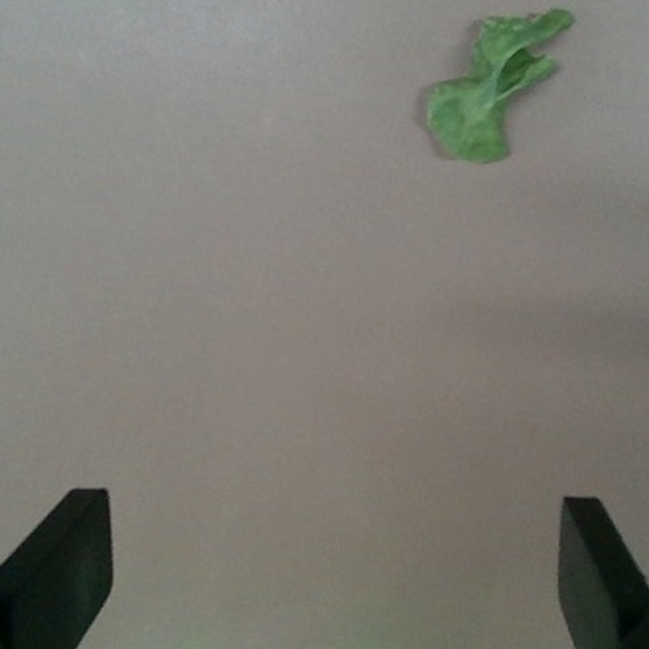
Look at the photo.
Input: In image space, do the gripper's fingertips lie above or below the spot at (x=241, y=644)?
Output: In the photo, the gripper's fingertips are above the spot at (x=241, y=644).
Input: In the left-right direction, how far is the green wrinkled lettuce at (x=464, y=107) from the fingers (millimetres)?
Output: Best guess: 67 millimetres right.
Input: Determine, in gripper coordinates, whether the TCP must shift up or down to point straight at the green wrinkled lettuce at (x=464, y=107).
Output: Move up.
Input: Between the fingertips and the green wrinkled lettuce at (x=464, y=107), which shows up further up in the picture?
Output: The green wrinkled lettuce at (x=464, y=107) is further up in the picture.
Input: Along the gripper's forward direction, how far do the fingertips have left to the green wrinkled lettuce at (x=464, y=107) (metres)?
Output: Still 0.404 metres.
